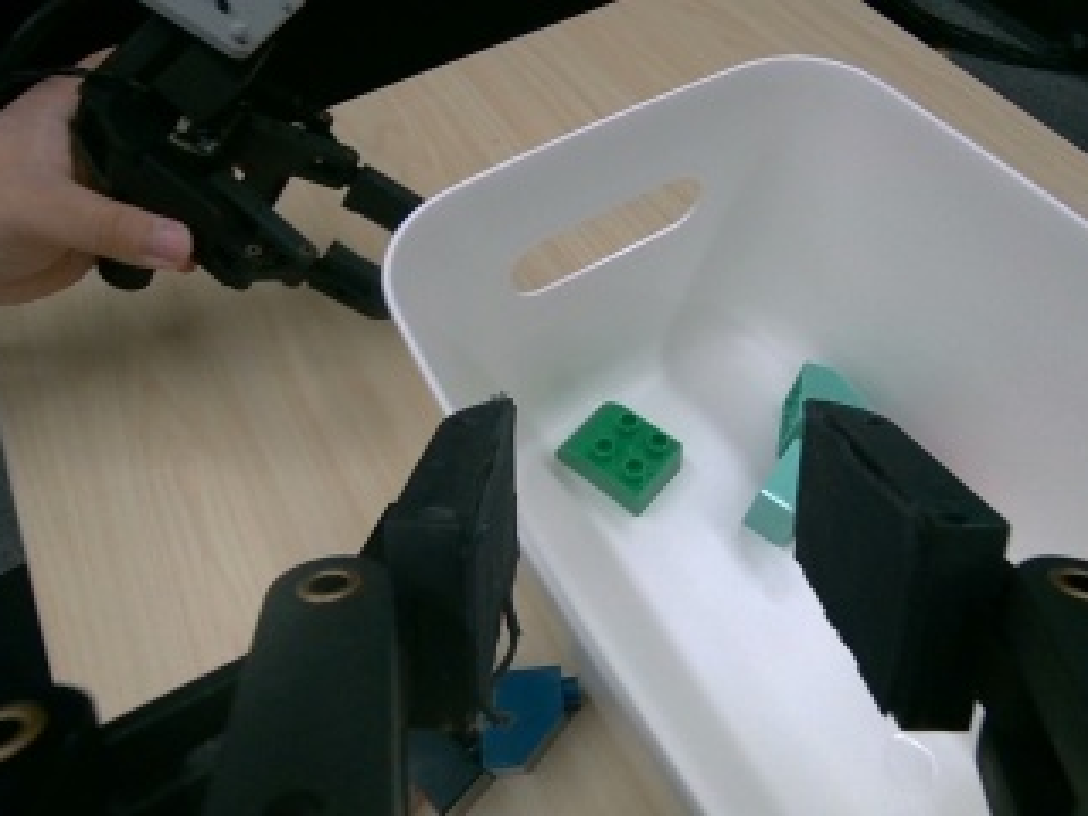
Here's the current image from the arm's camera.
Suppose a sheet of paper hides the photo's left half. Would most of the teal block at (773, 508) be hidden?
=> no
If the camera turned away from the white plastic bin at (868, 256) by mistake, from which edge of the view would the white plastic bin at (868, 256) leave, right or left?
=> right
